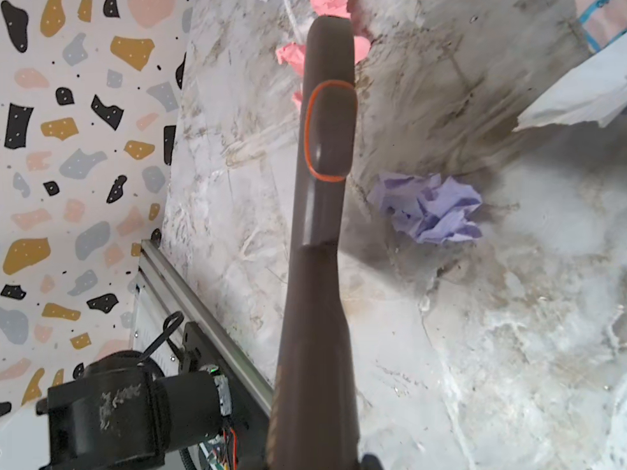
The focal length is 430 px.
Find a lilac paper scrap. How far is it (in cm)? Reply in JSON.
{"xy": [426, 204], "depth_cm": 24.5}
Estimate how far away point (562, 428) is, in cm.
19.0
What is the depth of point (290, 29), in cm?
36.4
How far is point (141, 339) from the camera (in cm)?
66.5
